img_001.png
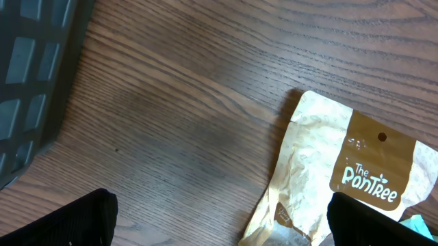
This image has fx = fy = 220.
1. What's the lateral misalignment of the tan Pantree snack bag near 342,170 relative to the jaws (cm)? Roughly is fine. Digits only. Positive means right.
10
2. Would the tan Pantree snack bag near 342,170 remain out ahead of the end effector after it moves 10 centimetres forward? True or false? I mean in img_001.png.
false
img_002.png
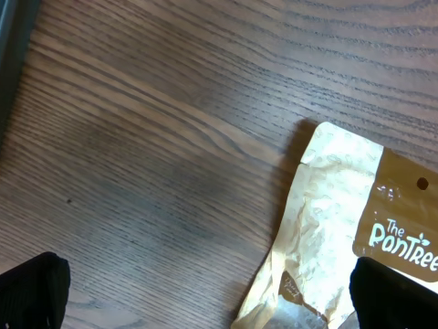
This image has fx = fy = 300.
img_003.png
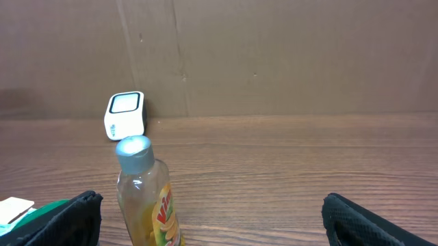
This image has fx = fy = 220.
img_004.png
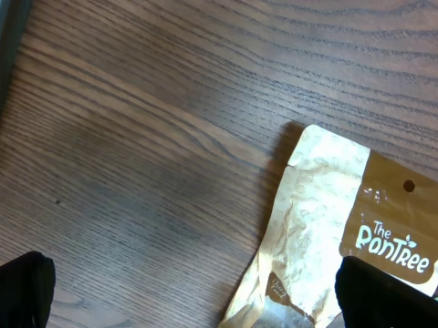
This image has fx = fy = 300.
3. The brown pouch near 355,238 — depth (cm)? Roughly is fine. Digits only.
17
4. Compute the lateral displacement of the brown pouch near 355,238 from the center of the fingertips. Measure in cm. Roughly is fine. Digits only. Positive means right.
10
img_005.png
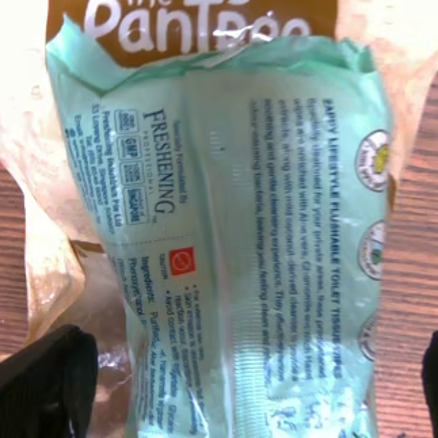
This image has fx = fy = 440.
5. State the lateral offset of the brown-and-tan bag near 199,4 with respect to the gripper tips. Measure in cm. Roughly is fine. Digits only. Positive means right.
-1
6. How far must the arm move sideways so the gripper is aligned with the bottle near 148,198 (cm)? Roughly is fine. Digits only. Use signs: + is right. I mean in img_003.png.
-6
